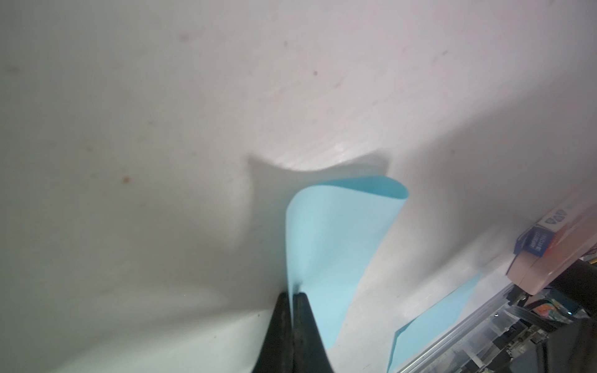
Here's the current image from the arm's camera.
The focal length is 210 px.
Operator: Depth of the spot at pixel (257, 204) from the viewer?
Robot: approx. 0.067 m
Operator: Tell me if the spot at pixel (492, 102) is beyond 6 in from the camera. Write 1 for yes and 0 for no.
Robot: 0
